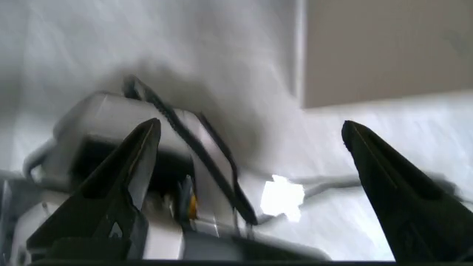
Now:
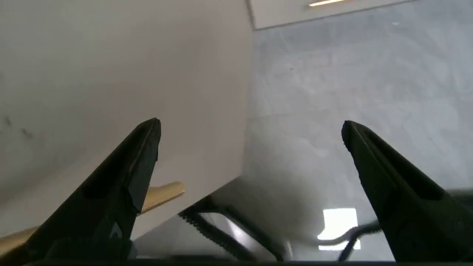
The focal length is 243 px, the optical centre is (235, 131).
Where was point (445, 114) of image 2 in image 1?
[435, 105]
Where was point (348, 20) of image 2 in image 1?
out of view
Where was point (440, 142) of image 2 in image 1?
[422, 127]
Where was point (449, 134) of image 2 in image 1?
[432, 122]
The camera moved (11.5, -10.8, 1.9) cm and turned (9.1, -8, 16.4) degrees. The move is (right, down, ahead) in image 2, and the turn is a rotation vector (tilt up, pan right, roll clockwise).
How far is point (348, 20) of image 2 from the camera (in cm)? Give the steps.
In image 1: out of view, so can't triangulate
Depth ~ 70.9 cm
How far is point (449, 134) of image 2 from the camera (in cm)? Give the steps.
In image 1: (432, 122)
Lens distortion: small
Corrected for the turn = (432, 122) rotated by (-9.1, 8, -16.4) degrees = (485, 94)
Disparity in y = 94 - 134 = -40 px
Pixels from centre = 94 - 131 = -37 px
Depth = (focal length * move down - pixels from centre * move ahead) / disparity = (243 * (-10.8) - (-37) * 1.9) / (-40) = (-2624.4 - (-70.3)) / (-40) = -2554.1 / (-40) = 63.9 cm
